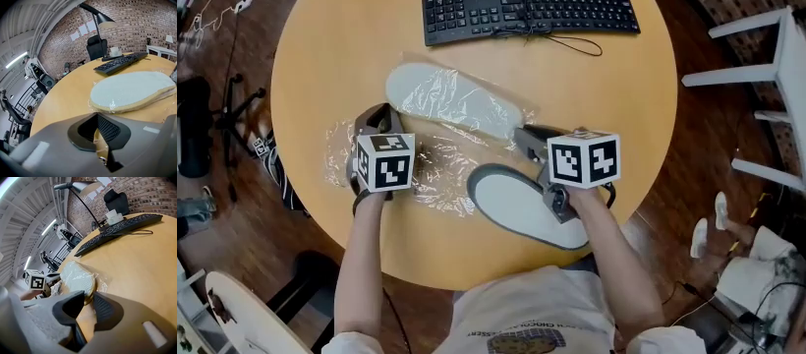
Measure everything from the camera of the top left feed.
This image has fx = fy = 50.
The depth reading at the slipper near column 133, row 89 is 9.6 centimeters.
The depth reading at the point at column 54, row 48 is 181.8 centimeters.
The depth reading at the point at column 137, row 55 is 20.9 centimeters.
